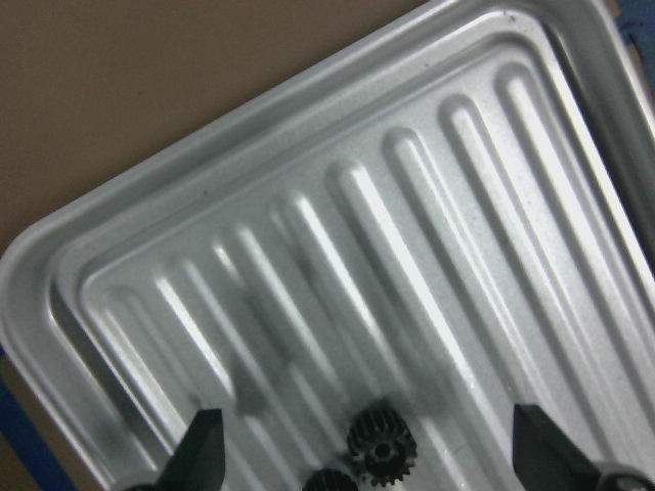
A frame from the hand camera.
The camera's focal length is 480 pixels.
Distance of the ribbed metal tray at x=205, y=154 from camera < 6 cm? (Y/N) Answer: N
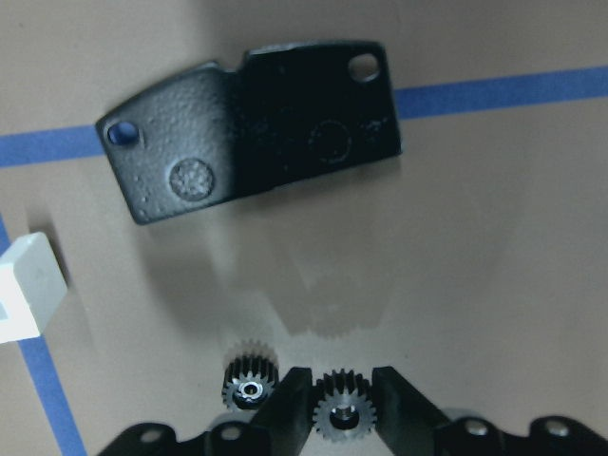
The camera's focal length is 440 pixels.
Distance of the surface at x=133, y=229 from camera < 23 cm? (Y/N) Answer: Y
